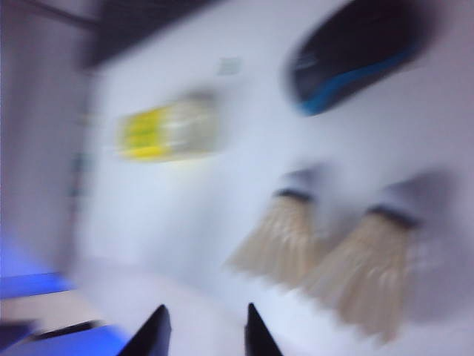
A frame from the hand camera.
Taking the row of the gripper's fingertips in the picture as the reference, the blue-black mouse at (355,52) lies above it.
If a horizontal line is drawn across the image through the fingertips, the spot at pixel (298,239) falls above it.
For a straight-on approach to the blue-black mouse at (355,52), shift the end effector 0.078 meters right and 0.037 meters up.
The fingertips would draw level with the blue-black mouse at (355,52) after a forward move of 0.165 meters.
